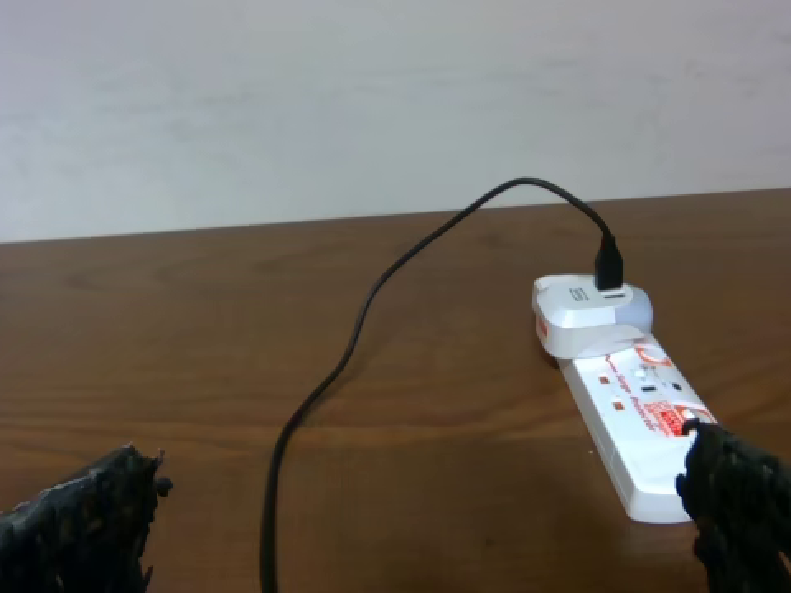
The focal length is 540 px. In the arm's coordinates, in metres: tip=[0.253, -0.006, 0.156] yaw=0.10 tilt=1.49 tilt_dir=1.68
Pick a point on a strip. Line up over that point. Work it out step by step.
Strip: at (630, 410)
Spot straight below the gripper: below the image
Offset right in the image ≈ 0.117 m
Offset up in the image ≈ 0.164 m
Image right, in the arm's axes = (cos(yaw), sin(yaw)) = (cos(0.10), sin(0.10)) = (0.995, 0.100)
Image up, in the arm's axes = (-sin(yaw), cos(yaw)) = (-0.100, 0.995)
Move = offset right × image right + offset up × image up = 0.117 × (0.995, 0.100) + 0.164 × (-0.100, 0.995) = (0.100, 0.175) m
New position = tip + move = (0.253, -0.006) + (0.100, 0.175) = (0.353, 0.169) m
Distance to move = √(0.100² + 0.175²) = 0.202 m
Lined up already (within 0.02 m)? 0.202 ≥ 0.02, so no
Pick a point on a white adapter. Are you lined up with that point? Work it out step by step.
White adapter: at (589, 305)
Spot straight below the gripper: below the image
Offset right in the image ≈ 0.107 m
Offset up in the image ≈ 0.220 m
Image right, in the arm's axes = (cos(yaw), sin(yaw)) = (cos(0.10), sin(0.10)) = (0.995, 0.100)
Image up, in the arm's axes = (-sin(yaw), cos(yaw)) = (-0.100, 0.995)
Move = offset right × image right + offset up × image up = 0.107 × (0.995, 0.100) + 0.220 × (-0.100, 0.995) = (0.084, 0.230) m
New position = tip + move = (0.253, -0.006) + (0.084, 0.230) = (0.337, 0.224) m
Distance to move = √(0.084² + 0.230²) = 0.245 m
Lined up (within 0.02 m)? 0.245 ≥ 0.02, so no
